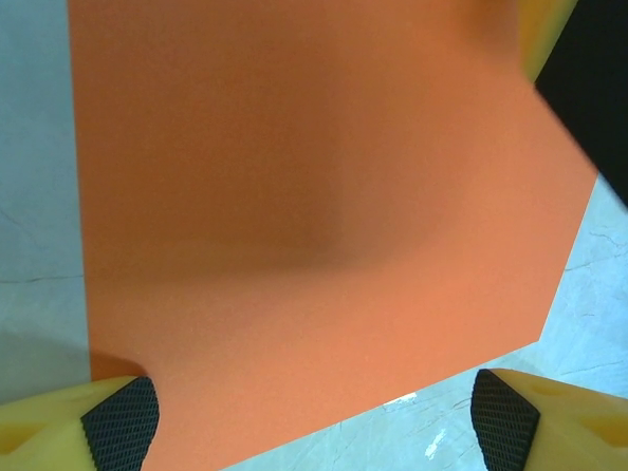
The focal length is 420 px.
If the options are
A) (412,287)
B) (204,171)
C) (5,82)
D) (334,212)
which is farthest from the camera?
(412,287)

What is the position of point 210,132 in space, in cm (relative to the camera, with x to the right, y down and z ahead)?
(-2.0, -2.0, 7.8)

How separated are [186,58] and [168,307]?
0.161ft

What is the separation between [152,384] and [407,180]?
8.0 centimetres

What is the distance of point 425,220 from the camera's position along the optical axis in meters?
0.12

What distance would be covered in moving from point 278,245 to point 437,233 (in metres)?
0.06

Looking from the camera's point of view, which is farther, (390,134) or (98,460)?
(390,134)

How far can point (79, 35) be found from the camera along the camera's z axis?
2.43 inches

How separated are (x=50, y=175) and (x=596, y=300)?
25.5 centimetres

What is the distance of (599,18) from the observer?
0.245 feet

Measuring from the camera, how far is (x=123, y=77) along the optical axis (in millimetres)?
67

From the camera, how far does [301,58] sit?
3.26 inches

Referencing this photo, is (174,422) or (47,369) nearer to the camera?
(47,369)

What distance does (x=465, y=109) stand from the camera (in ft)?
0.38

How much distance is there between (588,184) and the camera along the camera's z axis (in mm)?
171

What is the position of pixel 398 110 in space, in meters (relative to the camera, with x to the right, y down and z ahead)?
(0.020, -0.031, 0.101)

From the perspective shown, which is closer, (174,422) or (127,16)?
(127,16)

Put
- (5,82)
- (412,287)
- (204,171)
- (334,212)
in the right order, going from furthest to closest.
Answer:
1. (412,287)
2. (334,212)
3. (204,171)
4. (5,82)

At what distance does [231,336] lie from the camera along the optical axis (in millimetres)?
98

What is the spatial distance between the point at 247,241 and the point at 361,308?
0.04 metres

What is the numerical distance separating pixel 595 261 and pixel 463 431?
10.5 cm

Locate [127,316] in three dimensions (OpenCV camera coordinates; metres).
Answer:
(-0.037, 0.016, 0.082)

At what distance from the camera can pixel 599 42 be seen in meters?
0.08
